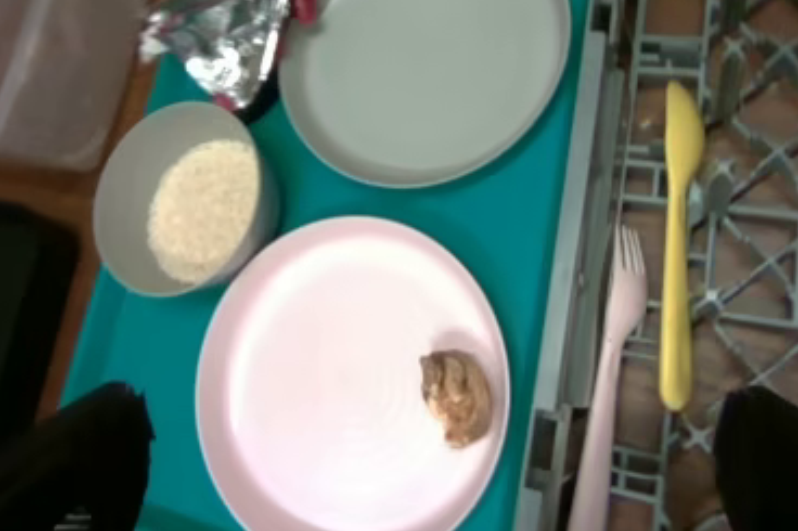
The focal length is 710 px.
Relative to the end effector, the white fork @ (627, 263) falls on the right.
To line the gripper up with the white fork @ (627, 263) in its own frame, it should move 0.094 m right and 0.115 m down.
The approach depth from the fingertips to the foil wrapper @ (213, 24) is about 0.380 m.
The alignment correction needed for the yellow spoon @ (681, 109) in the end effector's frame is 0.122 m right and 0.049 m down.
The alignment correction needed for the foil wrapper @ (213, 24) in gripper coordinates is 0.145 m left and 0.037 m down.
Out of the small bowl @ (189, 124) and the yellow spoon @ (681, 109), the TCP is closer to the yellow spoon.
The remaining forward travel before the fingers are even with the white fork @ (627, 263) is 0.220 m.
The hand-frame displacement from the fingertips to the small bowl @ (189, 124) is 0.158 m left, 0.093 m down and 0.347 m forward.
